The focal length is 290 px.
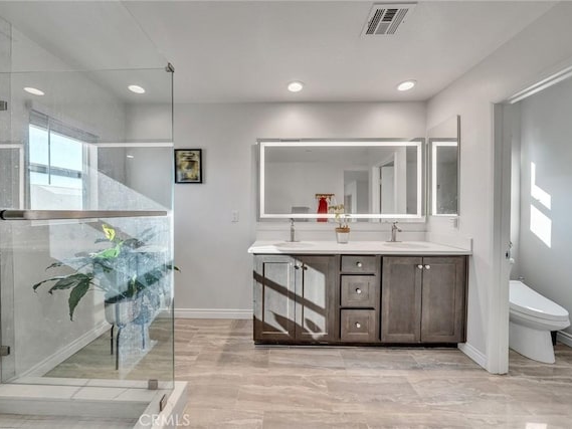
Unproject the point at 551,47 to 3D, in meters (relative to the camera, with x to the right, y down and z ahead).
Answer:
(1.52, -0.96, 1.67)

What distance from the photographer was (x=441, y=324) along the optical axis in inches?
95.7

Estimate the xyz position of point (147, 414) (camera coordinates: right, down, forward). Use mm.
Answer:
(-719, 1036, 1460)

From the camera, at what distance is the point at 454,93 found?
255 cm

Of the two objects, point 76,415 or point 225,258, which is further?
point 225,258

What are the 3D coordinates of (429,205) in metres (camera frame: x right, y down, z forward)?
(1.48, -0.09, 2.97)

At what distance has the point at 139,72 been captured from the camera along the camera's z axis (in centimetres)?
177

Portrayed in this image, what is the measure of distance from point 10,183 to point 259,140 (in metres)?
2.05

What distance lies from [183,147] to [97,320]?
6.46 feet

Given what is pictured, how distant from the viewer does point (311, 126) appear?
3011 mm

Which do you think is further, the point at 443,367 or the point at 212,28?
the point at 443,367

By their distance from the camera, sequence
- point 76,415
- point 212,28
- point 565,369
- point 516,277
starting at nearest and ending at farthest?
point 76,415 → point 212,28 → point 565,369 → point 516,277

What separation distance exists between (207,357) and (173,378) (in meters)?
0.58

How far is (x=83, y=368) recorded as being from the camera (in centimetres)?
153

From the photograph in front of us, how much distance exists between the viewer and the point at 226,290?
3.05 meters

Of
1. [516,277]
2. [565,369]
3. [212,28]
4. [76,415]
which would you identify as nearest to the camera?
[76,415]

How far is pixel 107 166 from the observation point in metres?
1.60

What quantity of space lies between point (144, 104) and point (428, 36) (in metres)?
1.89

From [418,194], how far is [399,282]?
3.47 ft

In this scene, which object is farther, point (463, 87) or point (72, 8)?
point (463, 87)

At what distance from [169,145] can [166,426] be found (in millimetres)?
1602

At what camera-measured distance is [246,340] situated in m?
2.58

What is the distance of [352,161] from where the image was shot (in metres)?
3.01
